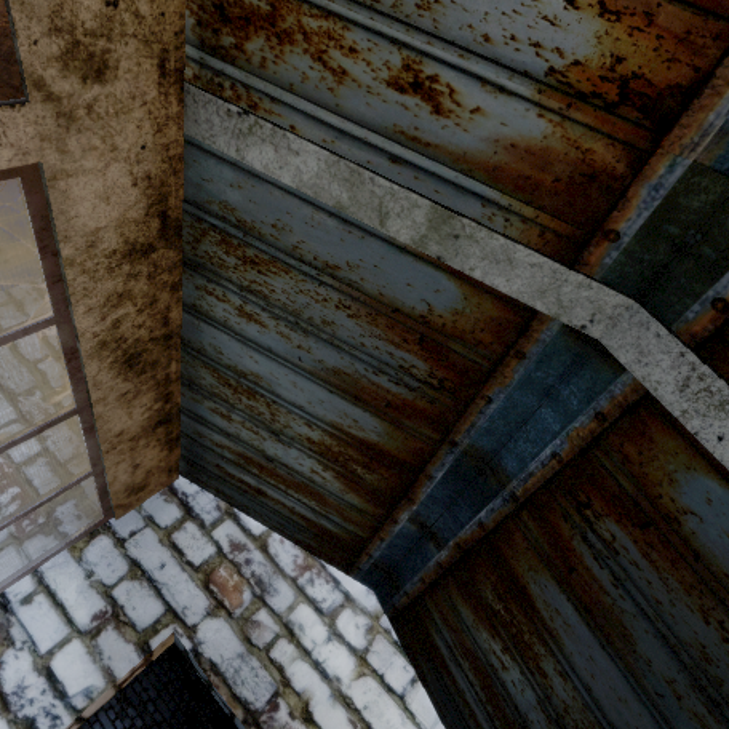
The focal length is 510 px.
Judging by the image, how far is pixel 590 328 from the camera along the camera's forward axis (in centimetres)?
185

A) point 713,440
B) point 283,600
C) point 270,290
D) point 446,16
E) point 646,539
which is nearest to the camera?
point 446,16

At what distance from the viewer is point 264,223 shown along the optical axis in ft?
7.11

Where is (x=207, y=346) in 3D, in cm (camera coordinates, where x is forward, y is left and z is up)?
(292, 91, 11)

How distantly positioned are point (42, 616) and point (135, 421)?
1.50 m

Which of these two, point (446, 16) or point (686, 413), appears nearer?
point (446, 16)

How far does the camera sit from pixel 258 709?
3.42 meters

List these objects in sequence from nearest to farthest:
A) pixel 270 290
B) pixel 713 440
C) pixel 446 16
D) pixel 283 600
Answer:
pixel 446 16 → pixel 713 440 → pixel 270 290 → pixel 283 600

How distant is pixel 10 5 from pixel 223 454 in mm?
2859

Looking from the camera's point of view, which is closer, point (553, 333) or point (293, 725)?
point (553, 333)

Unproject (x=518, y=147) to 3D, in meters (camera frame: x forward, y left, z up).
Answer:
(1.57, -0.48, 0.67)

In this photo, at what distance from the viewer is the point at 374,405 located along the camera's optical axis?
264 cm

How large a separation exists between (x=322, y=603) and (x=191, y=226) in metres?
2.95

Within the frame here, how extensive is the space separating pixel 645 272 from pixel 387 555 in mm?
2643

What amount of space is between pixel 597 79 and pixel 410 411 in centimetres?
161

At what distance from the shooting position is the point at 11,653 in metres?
3.23

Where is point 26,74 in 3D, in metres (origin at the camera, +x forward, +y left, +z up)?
(1.47, 1.01, 0.87)

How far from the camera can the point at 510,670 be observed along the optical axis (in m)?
2.84

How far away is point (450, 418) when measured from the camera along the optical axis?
2.47m

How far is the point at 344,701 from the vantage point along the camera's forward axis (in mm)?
3580

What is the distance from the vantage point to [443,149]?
1.67 meters

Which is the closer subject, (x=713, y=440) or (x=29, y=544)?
(x=713, y=440)

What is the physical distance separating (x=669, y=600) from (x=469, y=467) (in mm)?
981
